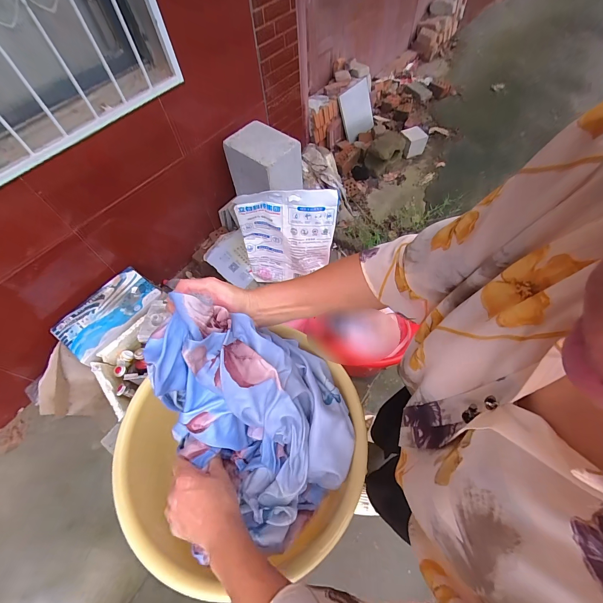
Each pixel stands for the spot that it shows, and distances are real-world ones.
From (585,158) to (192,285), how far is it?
378 millimetres

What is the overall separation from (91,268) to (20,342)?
63.9 cm

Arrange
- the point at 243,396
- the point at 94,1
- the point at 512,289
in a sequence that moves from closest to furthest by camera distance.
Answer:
the point at 512,289
the point at 243,396
the point at 94,1

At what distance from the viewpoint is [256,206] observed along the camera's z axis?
1.006 m

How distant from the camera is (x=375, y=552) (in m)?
1.121

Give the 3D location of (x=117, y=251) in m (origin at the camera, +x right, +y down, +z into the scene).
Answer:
(-1.100, -0.300, 1.805)

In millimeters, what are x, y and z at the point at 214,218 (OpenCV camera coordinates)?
(-537, -514, 1860)

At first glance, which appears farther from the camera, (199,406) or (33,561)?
(33,561)

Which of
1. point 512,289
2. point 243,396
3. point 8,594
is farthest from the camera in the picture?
point 8,594

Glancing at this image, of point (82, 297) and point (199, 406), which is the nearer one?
point (199, 406)

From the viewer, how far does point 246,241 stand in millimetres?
1132

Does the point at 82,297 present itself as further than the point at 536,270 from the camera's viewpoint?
Yes

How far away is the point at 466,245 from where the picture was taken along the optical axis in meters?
0.292

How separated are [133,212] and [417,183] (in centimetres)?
208.6

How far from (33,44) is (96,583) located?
1.818 metres

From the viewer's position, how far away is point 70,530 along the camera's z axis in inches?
47.28

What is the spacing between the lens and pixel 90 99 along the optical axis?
1156mm

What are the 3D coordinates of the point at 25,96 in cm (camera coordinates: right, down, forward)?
(-83.3, -62.1, 91.1)

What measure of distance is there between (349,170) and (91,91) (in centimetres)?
179.9

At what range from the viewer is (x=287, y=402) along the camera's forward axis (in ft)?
1.221

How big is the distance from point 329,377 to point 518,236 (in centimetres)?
33.2

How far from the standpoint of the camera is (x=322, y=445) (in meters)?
0.428

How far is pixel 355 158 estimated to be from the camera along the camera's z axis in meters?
2.459
